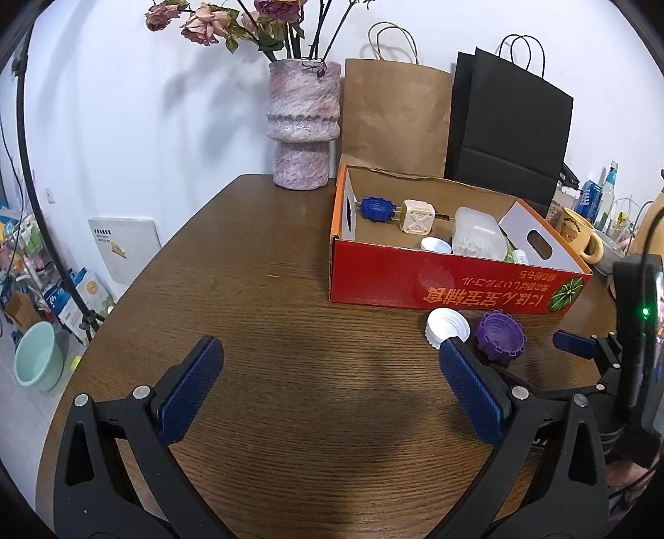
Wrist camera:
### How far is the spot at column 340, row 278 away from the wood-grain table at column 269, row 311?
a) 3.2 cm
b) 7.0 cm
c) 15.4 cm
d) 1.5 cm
b) 7.0 cm

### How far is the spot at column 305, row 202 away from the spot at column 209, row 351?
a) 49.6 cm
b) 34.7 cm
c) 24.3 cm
b) 34.7 cm

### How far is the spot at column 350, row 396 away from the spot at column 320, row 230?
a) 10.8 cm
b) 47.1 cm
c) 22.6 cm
c) 22.6 cm

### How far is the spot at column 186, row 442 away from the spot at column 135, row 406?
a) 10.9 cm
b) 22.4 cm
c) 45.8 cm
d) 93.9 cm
a) 10.9 cm

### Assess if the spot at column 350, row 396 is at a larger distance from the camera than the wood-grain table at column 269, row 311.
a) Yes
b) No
b) No

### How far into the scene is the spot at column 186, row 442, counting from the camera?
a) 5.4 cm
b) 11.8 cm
b) 11.8 cm

